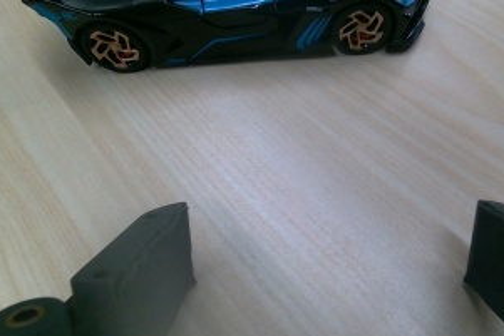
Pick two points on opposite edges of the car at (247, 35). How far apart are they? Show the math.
Actual size ≈ 12.9 cm
Edge pixels: (66, 35), (417, 35)
Size in the image = 417 − 66 = 351 px
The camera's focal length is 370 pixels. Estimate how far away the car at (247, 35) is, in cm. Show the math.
Distance from the camera = focal length × actual size ÷ size in the image = 370 × 12.9 ÷ 351 = 13.6 cm
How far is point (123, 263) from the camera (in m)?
0.06
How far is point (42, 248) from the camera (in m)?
0.11
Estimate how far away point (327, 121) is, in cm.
12.9
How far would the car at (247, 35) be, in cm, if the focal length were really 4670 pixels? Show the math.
Distance from the camera = focal length × actual size ÷ size in the image = 4670 × 12.9 ÷ 351 = 171.6 cm
